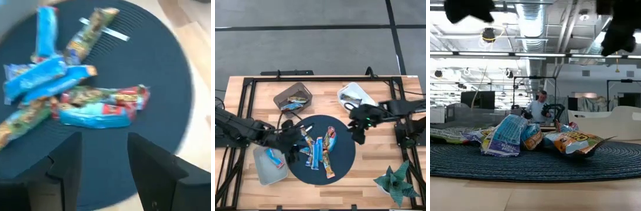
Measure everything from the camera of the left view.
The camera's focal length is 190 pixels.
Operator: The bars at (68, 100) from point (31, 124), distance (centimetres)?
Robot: 7.2 cm
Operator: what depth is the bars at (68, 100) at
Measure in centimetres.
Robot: 29.2 cm
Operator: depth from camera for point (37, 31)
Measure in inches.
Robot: 14.4 in
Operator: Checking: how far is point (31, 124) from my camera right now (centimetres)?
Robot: 29.3 cm
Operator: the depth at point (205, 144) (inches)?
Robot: 10.6 in
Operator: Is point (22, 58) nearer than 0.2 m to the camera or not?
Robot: no
